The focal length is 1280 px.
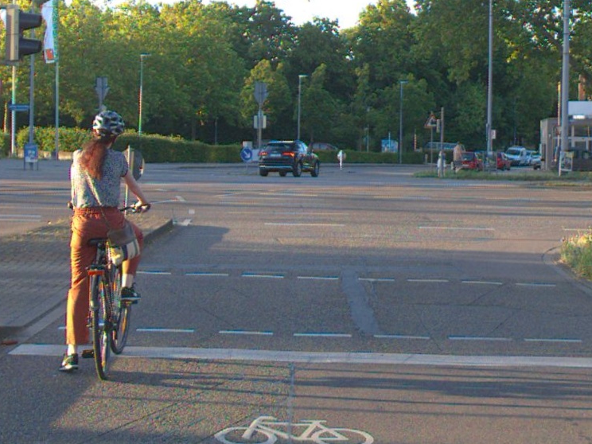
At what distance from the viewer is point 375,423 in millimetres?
7725

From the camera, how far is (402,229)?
24670 mm

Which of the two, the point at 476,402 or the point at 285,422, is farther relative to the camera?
the point at 476,402

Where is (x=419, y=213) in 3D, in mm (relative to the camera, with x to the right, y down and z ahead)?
(2778, -180, 28653)

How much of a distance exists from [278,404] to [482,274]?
9113 millimetres

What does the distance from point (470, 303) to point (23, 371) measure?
5.96m

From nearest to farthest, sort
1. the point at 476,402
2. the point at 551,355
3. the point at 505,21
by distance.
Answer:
the point at 476,402 → the point at 551,355 → the point at 505,21

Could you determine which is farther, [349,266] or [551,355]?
[349,266]

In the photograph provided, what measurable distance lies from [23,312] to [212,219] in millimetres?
14122

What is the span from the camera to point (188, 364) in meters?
9.54

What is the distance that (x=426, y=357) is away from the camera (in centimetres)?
1014

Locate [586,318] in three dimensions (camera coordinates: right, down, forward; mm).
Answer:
(2947, 938, 12942)

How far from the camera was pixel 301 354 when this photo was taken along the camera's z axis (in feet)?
33.2

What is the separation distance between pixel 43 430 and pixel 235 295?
6573 millimetres

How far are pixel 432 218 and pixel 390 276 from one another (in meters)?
11.1

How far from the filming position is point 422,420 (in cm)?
771

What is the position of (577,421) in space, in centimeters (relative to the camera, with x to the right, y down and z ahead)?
(170, 115, 775)

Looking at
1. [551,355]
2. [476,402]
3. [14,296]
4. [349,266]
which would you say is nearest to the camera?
[476,402]

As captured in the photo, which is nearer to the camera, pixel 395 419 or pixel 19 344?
pixel 395 419

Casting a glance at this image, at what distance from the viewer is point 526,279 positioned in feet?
54.2

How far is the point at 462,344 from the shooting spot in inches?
428

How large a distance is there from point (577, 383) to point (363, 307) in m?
4.48

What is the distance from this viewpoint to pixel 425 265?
17754 millimetres
